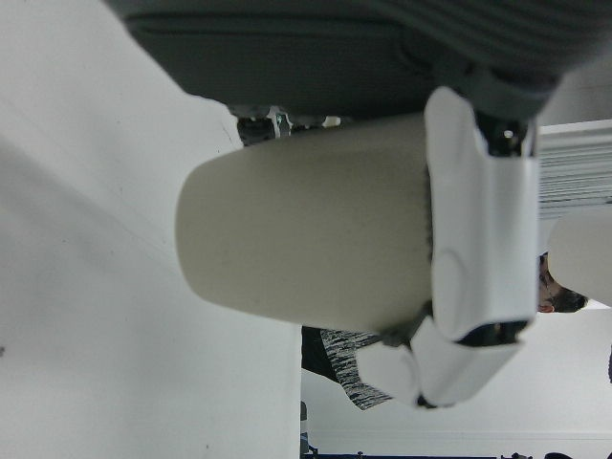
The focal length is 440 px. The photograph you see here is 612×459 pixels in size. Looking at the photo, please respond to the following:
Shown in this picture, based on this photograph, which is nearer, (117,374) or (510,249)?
(510,249)

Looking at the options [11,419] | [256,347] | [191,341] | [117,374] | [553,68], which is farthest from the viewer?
[256,347]

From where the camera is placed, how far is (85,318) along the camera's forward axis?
0.377 meters

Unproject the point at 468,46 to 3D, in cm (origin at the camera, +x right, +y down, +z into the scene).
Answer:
(2.2, -2.5, 6.1)

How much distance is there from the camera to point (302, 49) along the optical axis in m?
0.076

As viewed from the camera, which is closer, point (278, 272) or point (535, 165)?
point (535, 165)

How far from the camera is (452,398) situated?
9.2 cm

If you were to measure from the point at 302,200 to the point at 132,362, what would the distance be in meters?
0.397

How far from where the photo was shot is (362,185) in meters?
0.102

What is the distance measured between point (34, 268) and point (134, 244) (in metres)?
0.133

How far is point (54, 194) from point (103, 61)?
152 mm

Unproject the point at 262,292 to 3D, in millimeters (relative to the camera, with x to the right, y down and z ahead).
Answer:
(-12, 18, 121)

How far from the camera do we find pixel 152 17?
73mm

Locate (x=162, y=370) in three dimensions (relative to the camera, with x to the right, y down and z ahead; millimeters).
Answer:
(-162, 160, 493)

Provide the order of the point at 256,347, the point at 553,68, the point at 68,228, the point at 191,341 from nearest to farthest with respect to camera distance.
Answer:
the point at 553,68
the point at 68,228
the point at 191,341
the point at 256,347

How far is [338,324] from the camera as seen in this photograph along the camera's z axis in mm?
114

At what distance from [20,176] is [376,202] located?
0.314 m

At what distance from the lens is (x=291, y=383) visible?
1088mm

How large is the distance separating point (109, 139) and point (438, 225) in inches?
16.39

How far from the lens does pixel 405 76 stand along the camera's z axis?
0.268 feet

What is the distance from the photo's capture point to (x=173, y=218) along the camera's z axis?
1.782 feet

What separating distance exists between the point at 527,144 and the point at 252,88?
0.054m
